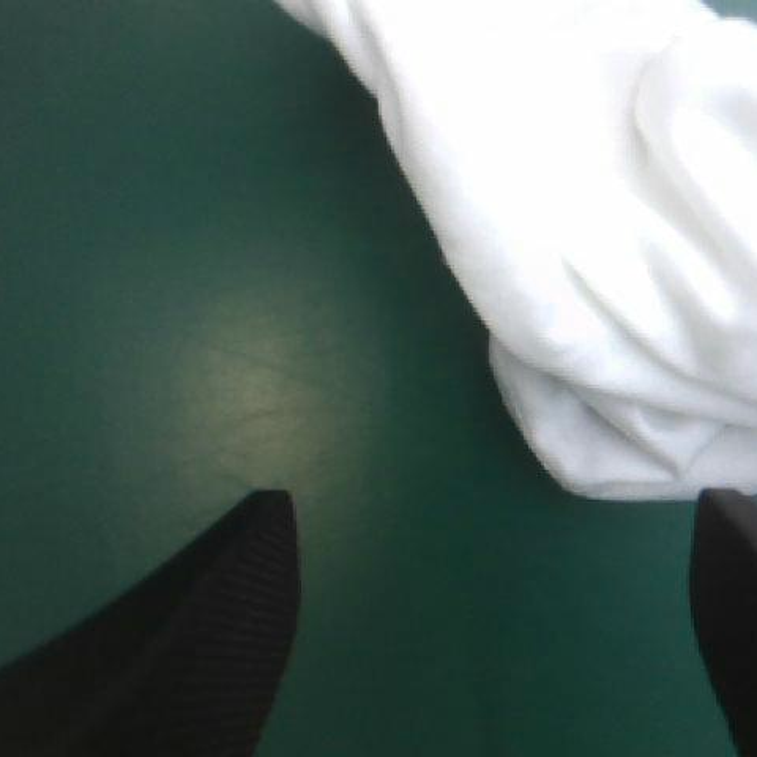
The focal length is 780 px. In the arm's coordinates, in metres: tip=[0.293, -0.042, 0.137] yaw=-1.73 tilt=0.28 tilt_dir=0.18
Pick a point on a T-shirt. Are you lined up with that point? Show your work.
T-shirt: at (704, 316)
Where the gripper would land: (522, 449)
Error right in the image ≈ 0.034 m
Error up in the image ≈ 0.034 m
Image right, in the arm's axes = (cos(yaw), sin(yaw)) = (cos(-1.73), sin(-1.73)) = (-0.159, -0.987)
Image up, in the arm's axes = (-sin(yaw), cos(yaw)) = (0.987, -0.159)
Move = error right × image right + error up × image up = 0.034 × (-0.159, -0.987) + 0.034 × (0.987, -0.159) = (0.028, -0.039) m
Target = tip + move = (0.293, -0.042) + (0.028, -0.039) = (0.321, -0.081) m
Length of the move = √(0.028² + (-0.039)²) = 0.048 m
Lined up (within 0.02 m)? 0.048 ≥ 0.02, so no
